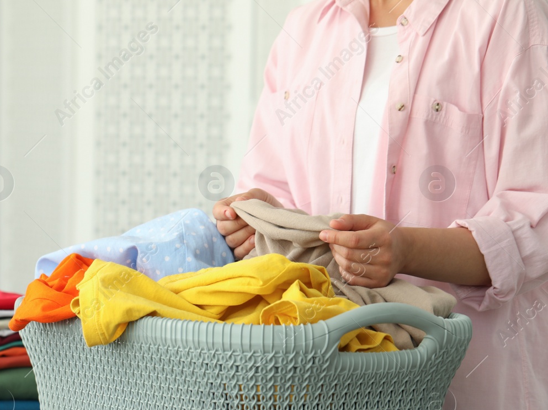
> In terms of distance from the camera, does the point at [431, 384] exceed the point at [381, 65]?
no
> camera to the yellow shirt at [216, 298] distance pls
1.57m
> Does the beige knit garment at [316, 251] fall at a range of less than 0.7m from the camera?
no
> Checking: how far is the beige knit garment at [316, 251] from the yellow shirt at [216, 298]?
0.20m
> Say the depth of the point at [291, 221].
1.70m
